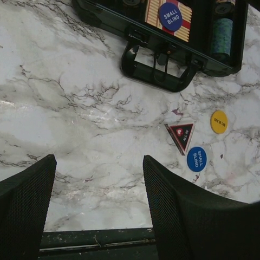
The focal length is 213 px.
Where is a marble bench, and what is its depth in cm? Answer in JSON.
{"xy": [15, 81], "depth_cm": 28.0}
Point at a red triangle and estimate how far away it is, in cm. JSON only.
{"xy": [181, 136], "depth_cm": 38.7}
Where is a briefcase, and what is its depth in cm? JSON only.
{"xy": [102, 22], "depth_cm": 30.8}
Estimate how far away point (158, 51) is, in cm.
34.3
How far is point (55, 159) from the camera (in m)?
0.301
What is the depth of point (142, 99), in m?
0.362
